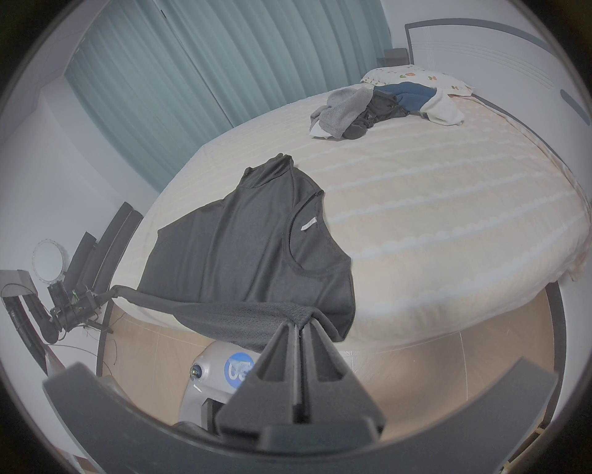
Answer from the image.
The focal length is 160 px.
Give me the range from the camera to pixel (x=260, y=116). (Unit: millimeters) 1067 millimeters
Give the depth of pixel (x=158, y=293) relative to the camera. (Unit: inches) 12.5 inches
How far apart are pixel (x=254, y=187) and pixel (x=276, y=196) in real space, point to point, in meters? 0.091 meters
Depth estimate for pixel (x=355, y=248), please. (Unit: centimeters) 21.9 centimeters
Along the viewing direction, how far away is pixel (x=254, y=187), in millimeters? 395 millimeters
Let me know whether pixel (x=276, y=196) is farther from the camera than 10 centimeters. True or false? true
